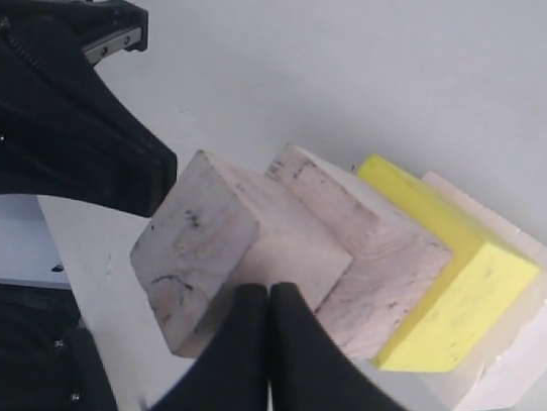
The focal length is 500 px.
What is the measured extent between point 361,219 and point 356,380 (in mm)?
70

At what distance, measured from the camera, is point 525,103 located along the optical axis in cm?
31.0

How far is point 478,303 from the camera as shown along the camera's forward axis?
19.5cm

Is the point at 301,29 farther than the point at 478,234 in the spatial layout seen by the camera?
Yes

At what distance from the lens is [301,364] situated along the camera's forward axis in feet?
0.27

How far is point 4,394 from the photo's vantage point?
477 millimetres

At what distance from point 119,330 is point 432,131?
38.3cm

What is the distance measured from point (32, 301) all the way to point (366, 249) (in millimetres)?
1501

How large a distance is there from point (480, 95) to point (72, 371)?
470 millimetres

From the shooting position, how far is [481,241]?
0.17m

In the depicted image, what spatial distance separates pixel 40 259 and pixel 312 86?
3.757ft

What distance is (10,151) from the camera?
19.6 centimetres

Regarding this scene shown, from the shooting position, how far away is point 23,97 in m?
0.18

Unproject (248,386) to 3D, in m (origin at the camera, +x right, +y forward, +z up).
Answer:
(-0.004, 0.077, -0.027)

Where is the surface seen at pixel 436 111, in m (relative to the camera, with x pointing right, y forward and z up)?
(0.113, 0.348, 0.066)

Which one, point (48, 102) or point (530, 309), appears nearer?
point (48, 102)

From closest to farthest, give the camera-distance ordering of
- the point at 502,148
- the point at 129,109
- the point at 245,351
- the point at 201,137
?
the point at 245,351
the point at 502,148
the point at 201,137
the point at 129,109

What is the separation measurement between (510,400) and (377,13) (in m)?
0.29

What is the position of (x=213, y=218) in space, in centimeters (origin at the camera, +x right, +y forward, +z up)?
(-1.5, 12.7, -0.3)

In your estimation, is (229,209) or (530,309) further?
(530,309)

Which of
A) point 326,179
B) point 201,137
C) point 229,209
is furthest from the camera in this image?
point 201,137

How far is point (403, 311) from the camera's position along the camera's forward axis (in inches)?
6.95

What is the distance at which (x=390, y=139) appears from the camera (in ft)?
1.21
